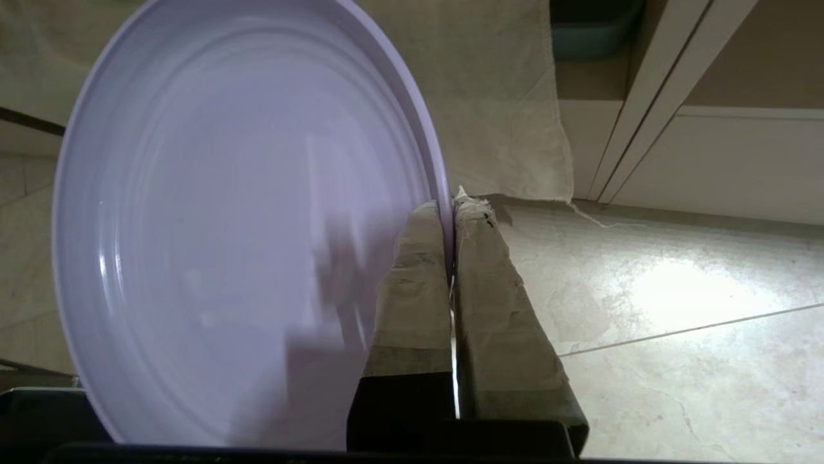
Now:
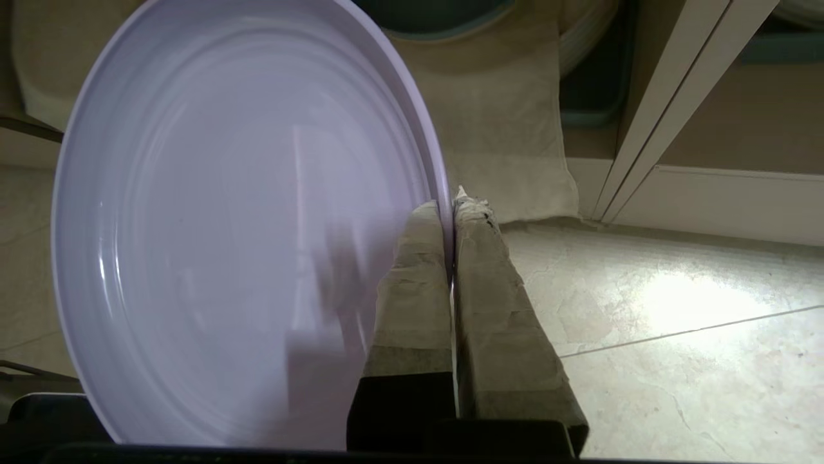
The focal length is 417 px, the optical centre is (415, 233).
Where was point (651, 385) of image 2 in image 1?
[655, 389]
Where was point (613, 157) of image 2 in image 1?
[622, 99]
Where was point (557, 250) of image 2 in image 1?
[548, 235]
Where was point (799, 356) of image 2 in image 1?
out of view
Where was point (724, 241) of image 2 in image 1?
[739, 224]
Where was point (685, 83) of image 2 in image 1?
out of view
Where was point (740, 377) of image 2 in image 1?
[757, 381]
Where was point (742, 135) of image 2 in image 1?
[803, 63]
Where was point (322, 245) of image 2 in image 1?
moved
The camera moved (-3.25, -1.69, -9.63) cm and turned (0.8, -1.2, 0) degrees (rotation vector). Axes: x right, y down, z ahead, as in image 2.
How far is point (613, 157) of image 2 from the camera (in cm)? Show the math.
In image 1: (622, 99)
Lens distortion: small
Without the rotation = (622, 99) rotated by (-0.8, 1.2, 0) degrees = (632, 104)
Parallax in y = 104 - 157 = -53 px
Pixels from centre = 104 - 233 = -129 px
Depth = (focal length * move down - pixels from centre * move ahead) / parallax = (417 * (-1.69) - (-129) * (-9.63)) / (-53) = (-704.73 - 1242.27) / (-53) = -1947 / (-53) = 36.7 cm
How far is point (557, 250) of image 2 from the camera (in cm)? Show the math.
In image 1: (548, 235)
Lens distortion: small
Without the rotation = (548, 235) rotated by (-0.8, 1.2, 0) degrees = (558, 241)
Parallax in y = 241 - 250 = -9 px, too small to triangulate
Estimated depth ~ 73.2 cm
